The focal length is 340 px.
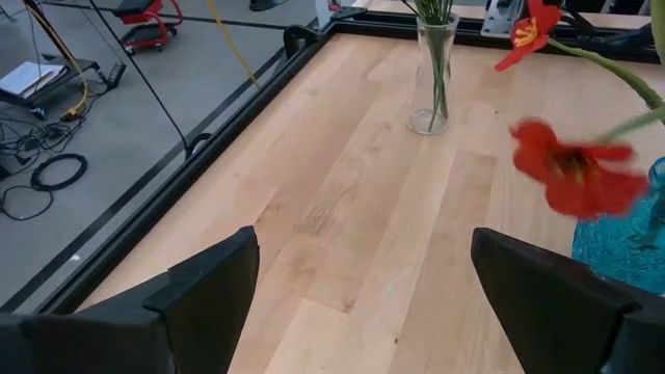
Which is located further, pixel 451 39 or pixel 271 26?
pixel 271 26

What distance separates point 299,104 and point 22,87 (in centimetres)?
290.6

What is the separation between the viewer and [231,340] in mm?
85

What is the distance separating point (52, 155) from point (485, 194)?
2535mm

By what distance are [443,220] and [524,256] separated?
0.292 m

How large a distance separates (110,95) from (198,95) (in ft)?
2.349

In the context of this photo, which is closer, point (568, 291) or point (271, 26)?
point (568, 291)

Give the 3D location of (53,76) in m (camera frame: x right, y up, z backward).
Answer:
(-2.089, 0.847, -2.467)

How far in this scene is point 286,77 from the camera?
0.590 meters

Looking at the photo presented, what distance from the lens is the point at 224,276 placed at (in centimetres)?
8.0

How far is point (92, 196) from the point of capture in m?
1.765

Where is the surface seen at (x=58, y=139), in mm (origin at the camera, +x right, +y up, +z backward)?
(-1792, 330, -2155)

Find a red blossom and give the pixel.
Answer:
[577, 170]

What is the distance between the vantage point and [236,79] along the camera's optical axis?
2.494 meters

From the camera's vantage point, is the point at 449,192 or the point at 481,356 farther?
the point at 449,192

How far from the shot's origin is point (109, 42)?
3.092 meters

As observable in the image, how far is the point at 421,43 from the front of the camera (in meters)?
0.397

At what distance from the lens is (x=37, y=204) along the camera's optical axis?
5.782 feet
